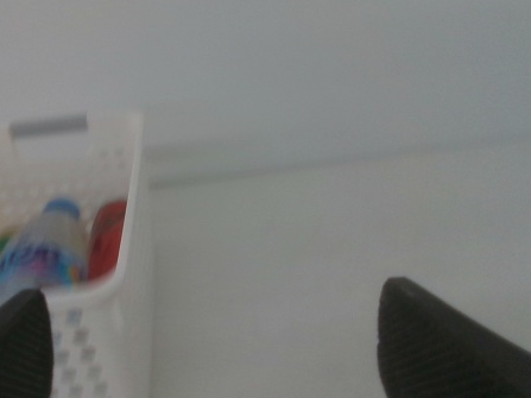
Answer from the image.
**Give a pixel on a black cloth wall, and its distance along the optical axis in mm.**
I can't find the black cloth wall in this picture.

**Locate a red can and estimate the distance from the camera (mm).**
(106, 234), 446 millimeters

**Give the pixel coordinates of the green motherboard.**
I'd need a view that shows the green motherboard, and this one doesn't.

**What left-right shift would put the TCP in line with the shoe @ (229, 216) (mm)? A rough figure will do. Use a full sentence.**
This image doesn't seem to have a shoe in it.

